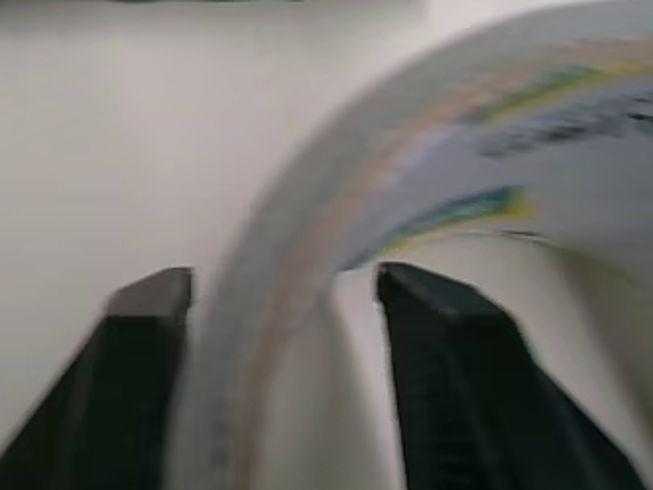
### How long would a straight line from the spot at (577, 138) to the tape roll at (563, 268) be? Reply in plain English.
4.1 centimeters

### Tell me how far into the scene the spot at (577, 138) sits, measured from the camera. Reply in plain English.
Roughly 8.2 centimeters.

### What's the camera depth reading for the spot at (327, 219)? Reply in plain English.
7.1 centimeters, roughly.

